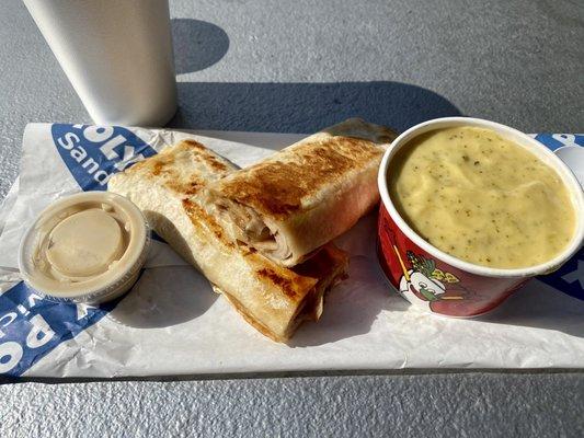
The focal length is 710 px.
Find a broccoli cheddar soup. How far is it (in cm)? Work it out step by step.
Location: (482, 198)
Edges: (392, 161), (572, 235)
Apparent size = √((572 − 392)² + (235 − 161)²) = 195 px
Real size ≈ 9.4 cm
Depth = focal length × real size / apparent size = 710 × 9.4 / 195 = 34.2 cm
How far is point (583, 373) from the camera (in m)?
0.353
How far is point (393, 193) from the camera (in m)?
0.346
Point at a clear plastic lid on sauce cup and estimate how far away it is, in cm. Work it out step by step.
Location: (86, 248)
Edges: (21, 273), (147, 225)
Apparent size = √((147 − 21)² + (273 − 225)²) = 135 px
Real size ≈ 6.8 cm
Depth = focal length × real size / apparent size = 710 × 6.8 / 135 = 35.8 cm
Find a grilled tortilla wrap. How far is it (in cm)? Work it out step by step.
Location: (216, 250)
Edges: (135, 164), (317, 318)
Apparent size = √((317 − 135)² + (318 − 164)²) = 238 px
Real size ≈ 12.5 cm
Depth = focal length × real size / apparent size = 710 × 12.5 / 238 = 37.3 cm
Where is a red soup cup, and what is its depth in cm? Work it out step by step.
Location: (449, 271)
Edges: (397, 288), (563, 163)
Apparent size = √((563 − 397)² + (288 − 163)²) = 208 px
Real size ≈ 10.2 cm
Depth = focal length × real size / apparent size = 710 × 10.2 / 208 = 34.8 cm
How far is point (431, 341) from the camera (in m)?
0.357
